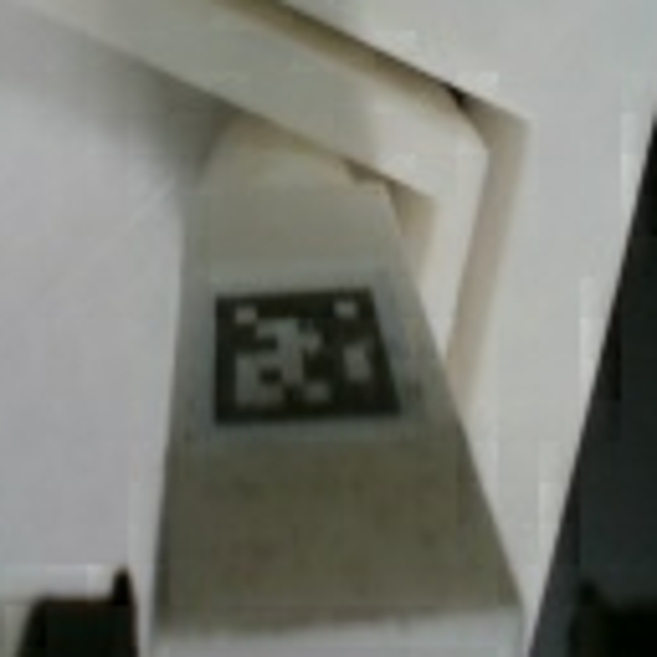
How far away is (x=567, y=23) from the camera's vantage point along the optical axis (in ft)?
0.392

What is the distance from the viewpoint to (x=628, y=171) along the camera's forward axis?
4.97 inches

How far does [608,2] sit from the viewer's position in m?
0.120

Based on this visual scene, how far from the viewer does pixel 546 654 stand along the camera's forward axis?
0.584 ft

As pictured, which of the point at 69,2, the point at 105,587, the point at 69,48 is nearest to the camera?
the point at 69,2

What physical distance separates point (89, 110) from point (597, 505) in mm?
111

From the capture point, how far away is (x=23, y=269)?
143 mm

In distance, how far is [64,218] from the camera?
0.142 meters

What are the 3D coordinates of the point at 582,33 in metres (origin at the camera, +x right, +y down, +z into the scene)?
(0.038, -0.025, 0.120)

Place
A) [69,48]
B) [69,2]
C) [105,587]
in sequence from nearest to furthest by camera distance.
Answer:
1. [69,2]
2. [69,48]
3. [105,587]

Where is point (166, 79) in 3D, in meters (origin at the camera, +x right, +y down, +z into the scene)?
(-0.028, -0.024, 0.139)

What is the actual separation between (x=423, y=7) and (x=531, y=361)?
38 mm

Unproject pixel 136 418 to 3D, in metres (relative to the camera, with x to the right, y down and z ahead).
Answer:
(-0.036, 0.009, 0.152)

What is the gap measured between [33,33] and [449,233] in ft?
0.235

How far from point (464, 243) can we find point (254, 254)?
0.139 ft

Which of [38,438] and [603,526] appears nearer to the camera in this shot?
[38,438]

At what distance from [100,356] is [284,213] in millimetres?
63

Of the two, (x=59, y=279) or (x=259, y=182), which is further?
(x=59, y=279)

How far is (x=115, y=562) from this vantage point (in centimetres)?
15.8

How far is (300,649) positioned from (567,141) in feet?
0.263

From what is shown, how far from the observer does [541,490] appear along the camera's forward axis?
0.136 m

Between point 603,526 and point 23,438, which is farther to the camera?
point 603,526

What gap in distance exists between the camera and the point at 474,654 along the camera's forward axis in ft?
0.201
